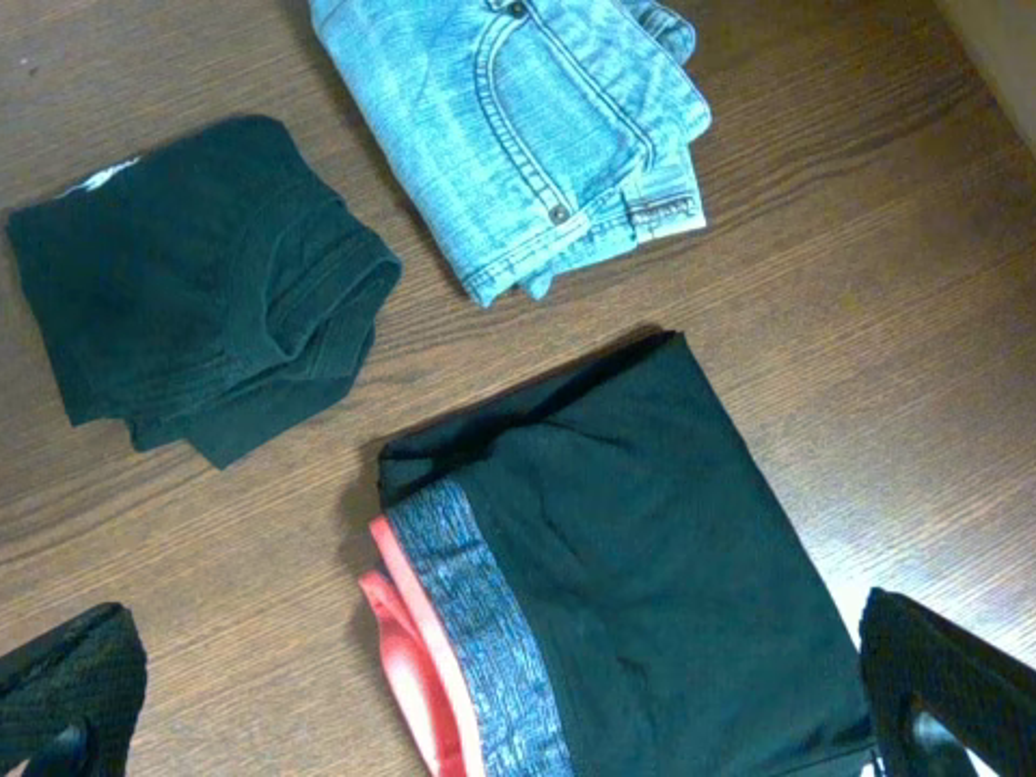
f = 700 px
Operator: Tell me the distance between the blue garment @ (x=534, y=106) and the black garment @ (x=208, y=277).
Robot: The direct distance between the blue garment @ (x=534, y=106) and the black garment @ (x=208, y=277) works out to 18.1 cm.
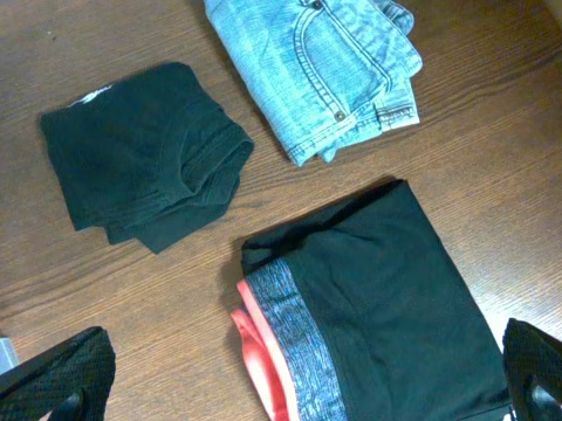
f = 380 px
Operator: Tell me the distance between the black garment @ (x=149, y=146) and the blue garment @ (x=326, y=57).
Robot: The direct distance between the black garment @ (x=149, y=146) and the blue garment @ (x=326, y=57) works out to 18.0 cm.
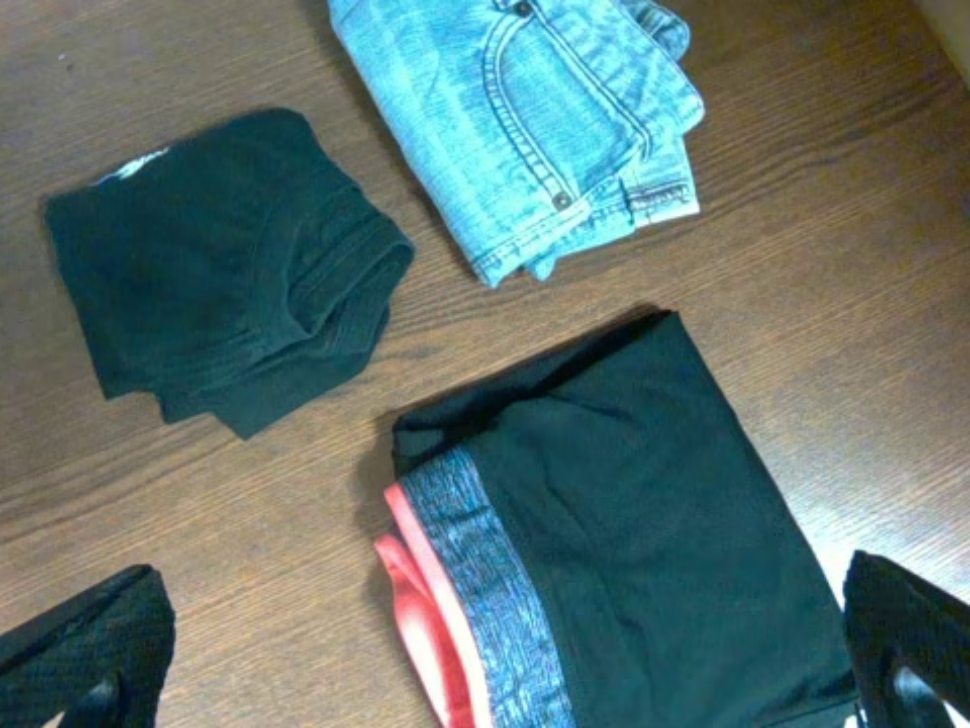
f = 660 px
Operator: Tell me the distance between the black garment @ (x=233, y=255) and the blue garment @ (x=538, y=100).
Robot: The direct distance between the black garment @ (x=233, y=255) and the blue garment @ (x=538, y=100) works out to 18.0 cm.
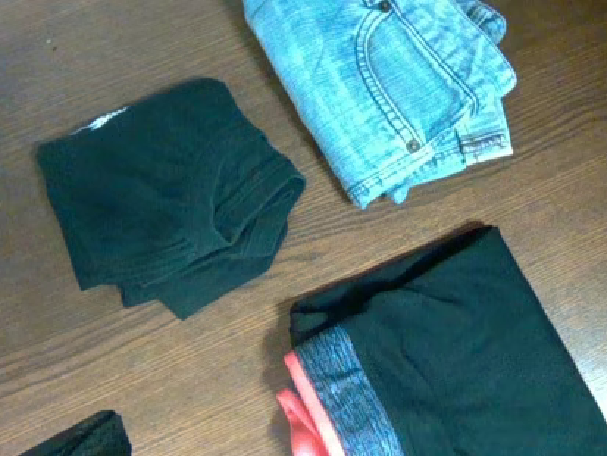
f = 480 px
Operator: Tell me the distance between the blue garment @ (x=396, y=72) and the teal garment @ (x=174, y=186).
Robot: The direct distance between the blue garment @ (x=396, y=72) and the teal garment @ (x=174, y=186) works out to 18.0 cm.
